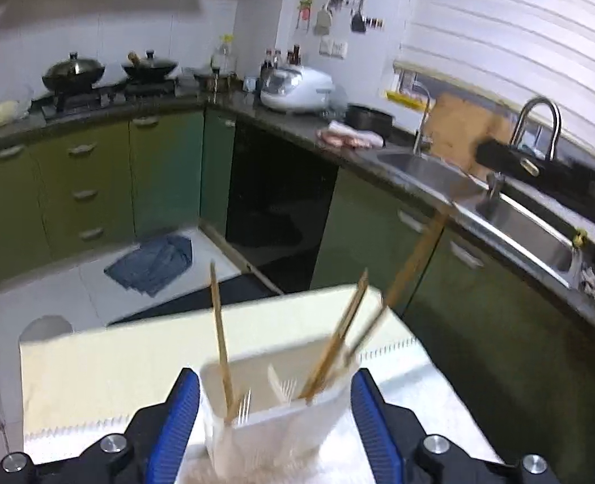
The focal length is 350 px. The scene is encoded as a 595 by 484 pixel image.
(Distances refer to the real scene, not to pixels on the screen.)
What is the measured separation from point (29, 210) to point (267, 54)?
1.472 m

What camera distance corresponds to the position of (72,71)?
1.186 metres

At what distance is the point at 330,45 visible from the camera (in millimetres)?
1611

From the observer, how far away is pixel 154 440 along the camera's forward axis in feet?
0.233

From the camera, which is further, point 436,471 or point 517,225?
point 517,225

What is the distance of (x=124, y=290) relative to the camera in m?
1.489

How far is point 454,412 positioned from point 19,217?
1.700 meters

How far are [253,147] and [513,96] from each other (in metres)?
1.100

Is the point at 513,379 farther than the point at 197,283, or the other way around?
the point at 197,283

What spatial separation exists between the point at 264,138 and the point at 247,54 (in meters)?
0.976

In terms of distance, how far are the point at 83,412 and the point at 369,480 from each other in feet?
1.198

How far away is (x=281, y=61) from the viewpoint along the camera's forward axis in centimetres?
179.5

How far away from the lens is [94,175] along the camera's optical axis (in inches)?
54.37

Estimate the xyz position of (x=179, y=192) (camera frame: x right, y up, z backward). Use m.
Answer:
(-0.618, 0.274, -1.776)

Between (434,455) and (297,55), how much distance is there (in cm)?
194.7

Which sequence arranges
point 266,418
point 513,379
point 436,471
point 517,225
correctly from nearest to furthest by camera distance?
point 436,471
point 266,418
point 513,379
point 517,225

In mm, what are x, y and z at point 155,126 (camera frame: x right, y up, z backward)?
(-646, 559, -1476)

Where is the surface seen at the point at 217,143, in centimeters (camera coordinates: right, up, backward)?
(-37.6, 47.9, -160.5)

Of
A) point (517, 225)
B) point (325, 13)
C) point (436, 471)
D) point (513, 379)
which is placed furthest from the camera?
point (325, 13)

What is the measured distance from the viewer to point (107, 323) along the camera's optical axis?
51.34 inches

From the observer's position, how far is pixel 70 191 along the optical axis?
4.366ft

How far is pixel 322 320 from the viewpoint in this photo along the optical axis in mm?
555

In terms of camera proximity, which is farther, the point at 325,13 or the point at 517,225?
the point at 325,13
